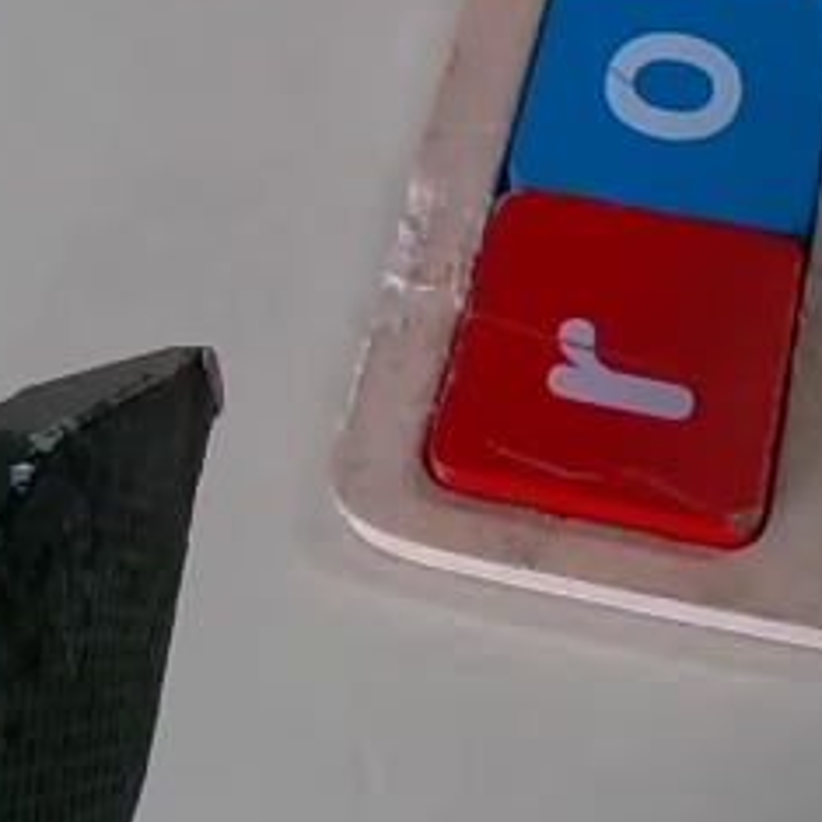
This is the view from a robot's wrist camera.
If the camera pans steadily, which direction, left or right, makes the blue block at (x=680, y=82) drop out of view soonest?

left

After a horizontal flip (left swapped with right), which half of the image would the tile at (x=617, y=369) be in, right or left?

left

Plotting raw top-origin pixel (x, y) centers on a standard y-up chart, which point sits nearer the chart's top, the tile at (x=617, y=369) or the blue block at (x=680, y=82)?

the tile

